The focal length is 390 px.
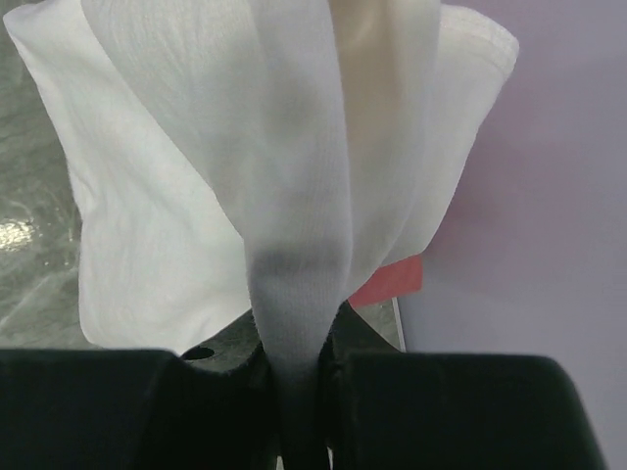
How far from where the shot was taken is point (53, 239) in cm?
30.2

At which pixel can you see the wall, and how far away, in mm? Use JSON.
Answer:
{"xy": [529, 245], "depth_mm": 279}

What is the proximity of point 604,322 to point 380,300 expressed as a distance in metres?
0.163

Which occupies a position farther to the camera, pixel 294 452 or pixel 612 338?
pixel 612 338

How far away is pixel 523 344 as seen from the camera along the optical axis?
30.9 centimetres

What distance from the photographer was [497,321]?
32.8cm

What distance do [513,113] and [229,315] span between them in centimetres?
23.0

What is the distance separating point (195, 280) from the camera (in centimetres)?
23.2

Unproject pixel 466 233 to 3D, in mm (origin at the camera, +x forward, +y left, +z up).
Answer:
(333, -126, 0)

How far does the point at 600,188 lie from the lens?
22.5 cm

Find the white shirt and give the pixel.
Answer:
[186,167]

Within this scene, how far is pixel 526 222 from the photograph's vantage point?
10.87 inches

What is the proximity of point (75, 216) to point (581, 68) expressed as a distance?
0.366 m

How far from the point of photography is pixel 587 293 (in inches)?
9.79

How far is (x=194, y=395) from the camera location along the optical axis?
3.7 cm

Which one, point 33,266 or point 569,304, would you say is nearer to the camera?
point 569,304

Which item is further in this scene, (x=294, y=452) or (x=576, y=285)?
(x=576, y=285)

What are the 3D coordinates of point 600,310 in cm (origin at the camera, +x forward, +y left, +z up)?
(24.4, -17.9, -5.0)

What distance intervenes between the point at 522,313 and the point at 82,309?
343mm
